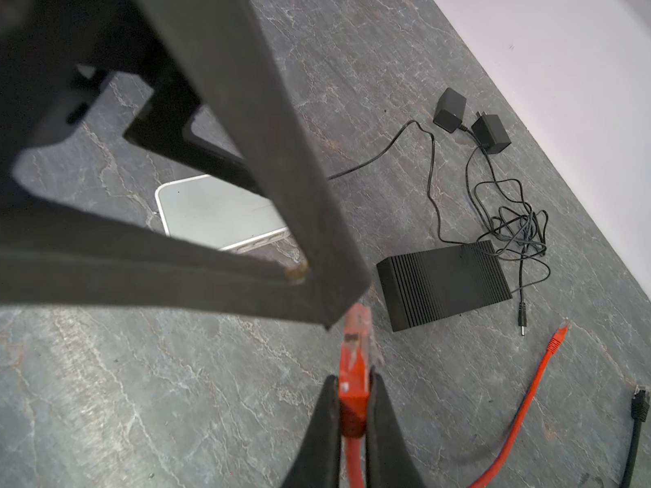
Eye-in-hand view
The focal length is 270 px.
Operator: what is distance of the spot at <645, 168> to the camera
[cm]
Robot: Close to 35.3 cm.
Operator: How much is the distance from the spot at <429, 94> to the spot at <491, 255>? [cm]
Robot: Estimated: 25.3 cm.
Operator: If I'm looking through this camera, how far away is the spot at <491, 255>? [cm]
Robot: Maybe 29.7 cm.
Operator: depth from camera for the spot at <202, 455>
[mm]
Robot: I'd estimate 211 mm.
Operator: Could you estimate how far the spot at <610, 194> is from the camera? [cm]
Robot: Around 39.6 cm.
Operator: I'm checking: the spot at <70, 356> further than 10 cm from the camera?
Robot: yep
